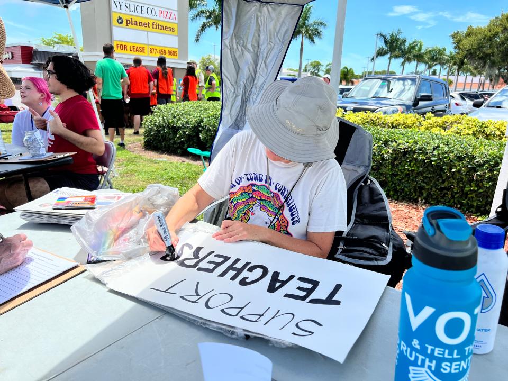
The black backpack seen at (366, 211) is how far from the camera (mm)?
Estimated at 1909mm.
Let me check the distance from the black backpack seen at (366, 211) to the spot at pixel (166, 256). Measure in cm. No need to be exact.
Approximately 79cm.
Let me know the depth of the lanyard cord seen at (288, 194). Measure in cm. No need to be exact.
Estimated at 181cm.
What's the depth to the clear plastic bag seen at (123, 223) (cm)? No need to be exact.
I'd estimate 163cm.
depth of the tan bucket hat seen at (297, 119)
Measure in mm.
It's about 1646mm away.
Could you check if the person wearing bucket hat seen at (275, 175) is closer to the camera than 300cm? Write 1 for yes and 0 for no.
1
